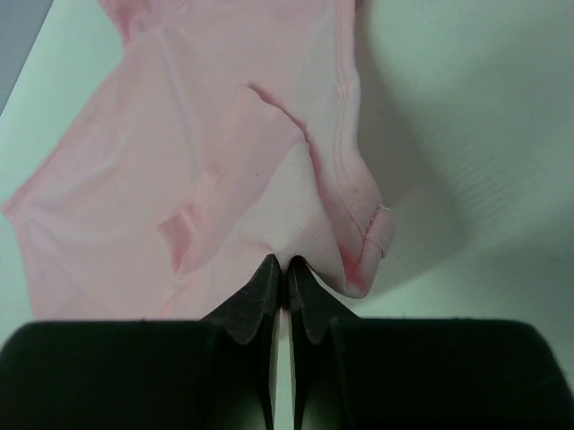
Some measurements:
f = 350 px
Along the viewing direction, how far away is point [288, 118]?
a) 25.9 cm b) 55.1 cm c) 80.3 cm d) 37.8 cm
a
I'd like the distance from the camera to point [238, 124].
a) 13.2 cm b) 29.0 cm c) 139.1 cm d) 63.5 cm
b
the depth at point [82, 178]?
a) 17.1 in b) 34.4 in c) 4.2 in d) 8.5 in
a
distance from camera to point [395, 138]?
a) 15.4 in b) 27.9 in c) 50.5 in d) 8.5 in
d
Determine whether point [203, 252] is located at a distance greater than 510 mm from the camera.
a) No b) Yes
a
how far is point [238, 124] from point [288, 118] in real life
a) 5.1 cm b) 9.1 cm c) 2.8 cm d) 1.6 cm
a
